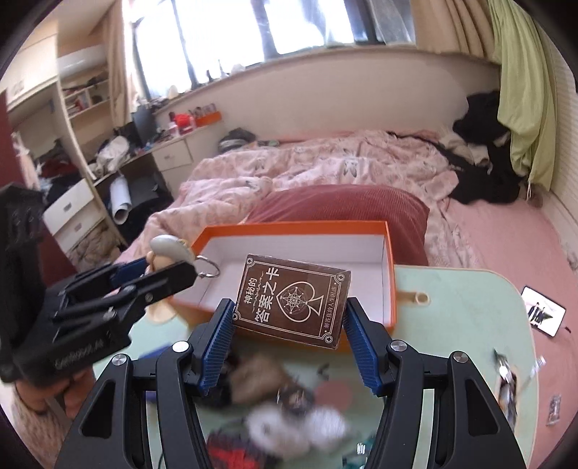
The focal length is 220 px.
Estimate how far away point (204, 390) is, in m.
0.062
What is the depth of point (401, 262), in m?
0.272
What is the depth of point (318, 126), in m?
1.237
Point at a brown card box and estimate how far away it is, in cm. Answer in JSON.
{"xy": [289, 300], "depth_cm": 10.6}
